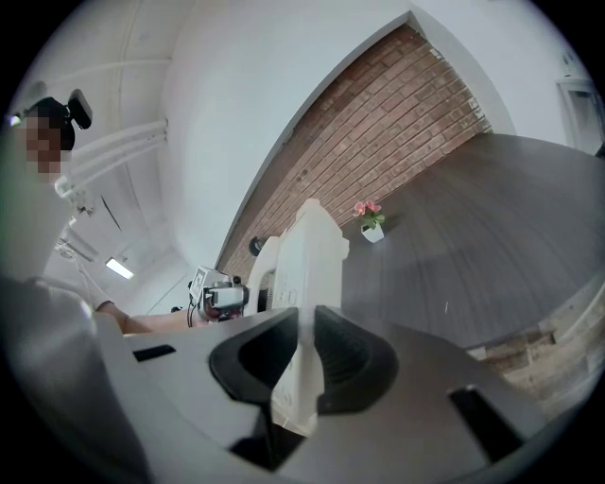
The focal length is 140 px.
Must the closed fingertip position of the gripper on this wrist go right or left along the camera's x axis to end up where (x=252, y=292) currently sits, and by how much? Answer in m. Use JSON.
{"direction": "left", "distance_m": 0.067}

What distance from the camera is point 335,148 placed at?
0.746 metres

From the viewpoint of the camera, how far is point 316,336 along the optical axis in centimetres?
10.4

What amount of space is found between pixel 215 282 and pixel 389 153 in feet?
3.017

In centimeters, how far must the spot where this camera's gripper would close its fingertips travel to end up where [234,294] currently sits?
11.6

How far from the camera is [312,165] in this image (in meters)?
0.862

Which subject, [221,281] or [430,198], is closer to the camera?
[221,281]

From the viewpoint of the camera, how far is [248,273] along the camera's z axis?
7.363 feet

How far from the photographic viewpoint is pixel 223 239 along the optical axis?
64.35 inches

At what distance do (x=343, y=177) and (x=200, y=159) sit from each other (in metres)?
1.245

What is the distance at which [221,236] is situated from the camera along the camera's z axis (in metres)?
1.616

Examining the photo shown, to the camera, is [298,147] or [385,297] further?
[298,147]

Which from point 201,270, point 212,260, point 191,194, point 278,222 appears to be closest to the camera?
point 201,270

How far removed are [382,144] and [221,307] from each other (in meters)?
0.925

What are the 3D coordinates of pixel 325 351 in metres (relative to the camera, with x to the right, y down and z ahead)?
(0.015, 0.085, 0.091)

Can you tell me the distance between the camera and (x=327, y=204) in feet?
3.216

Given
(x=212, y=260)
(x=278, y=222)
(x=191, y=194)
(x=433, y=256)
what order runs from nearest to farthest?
(x=433, y=256), (x=278, y=222), (x=191, y=194), (x=212, y=260)

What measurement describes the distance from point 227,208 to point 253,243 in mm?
424

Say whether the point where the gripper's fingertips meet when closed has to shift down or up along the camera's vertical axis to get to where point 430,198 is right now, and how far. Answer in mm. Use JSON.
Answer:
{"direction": "up", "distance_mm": 201}

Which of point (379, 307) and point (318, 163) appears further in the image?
point (318, 163)

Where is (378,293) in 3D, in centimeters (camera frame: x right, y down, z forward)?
(19.3, 14.7, 34.4)

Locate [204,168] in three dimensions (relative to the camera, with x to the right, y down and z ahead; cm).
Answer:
(-92.7, -63.7, 106.7)

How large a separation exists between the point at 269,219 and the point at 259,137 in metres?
0.717

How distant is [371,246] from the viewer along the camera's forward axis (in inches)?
21.15

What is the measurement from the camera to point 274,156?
91.3cm

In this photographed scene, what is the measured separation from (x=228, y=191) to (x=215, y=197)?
24.9 centimetres

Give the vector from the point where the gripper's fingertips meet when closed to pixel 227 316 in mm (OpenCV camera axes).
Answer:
(-141, 94, 123)
